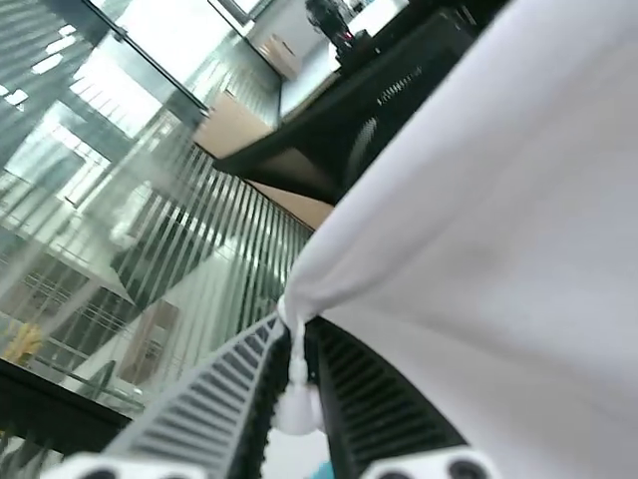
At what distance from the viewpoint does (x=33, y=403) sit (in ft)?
1.970

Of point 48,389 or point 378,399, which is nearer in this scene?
point 378,399

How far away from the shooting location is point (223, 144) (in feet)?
5.716

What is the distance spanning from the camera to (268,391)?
102 millimetres

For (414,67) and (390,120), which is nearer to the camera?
(414,67)

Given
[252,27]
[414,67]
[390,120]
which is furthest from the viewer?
[252,27]

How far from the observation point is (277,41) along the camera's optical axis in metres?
3.001

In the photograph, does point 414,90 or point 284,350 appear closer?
point 284,350

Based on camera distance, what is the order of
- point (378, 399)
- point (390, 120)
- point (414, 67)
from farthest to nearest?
point (390, 120) → point (414, 67) → point (378, 399)

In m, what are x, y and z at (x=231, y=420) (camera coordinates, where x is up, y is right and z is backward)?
(-0.035, -0.017, -0.087)

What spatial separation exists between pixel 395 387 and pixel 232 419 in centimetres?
3.3

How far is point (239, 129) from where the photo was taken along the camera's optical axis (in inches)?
68.46

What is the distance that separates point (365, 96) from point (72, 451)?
62.5cm

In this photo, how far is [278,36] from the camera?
9.837ft

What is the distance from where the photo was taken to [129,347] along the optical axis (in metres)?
0.902

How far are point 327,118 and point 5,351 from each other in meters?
0.614

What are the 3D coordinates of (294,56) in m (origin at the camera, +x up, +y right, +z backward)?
(1.245, -0.170, -3.060)

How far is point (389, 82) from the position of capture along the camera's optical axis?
1.883ft

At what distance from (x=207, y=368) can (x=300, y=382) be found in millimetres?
28

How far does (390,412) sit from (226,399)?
3.3cm

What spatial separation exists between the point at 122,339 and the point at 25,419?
309mm

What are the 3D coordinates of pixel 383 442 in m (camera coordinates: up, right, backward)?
(-0.037, 0.012, -0.082)

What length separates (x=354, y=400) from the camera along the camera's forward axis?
93mm
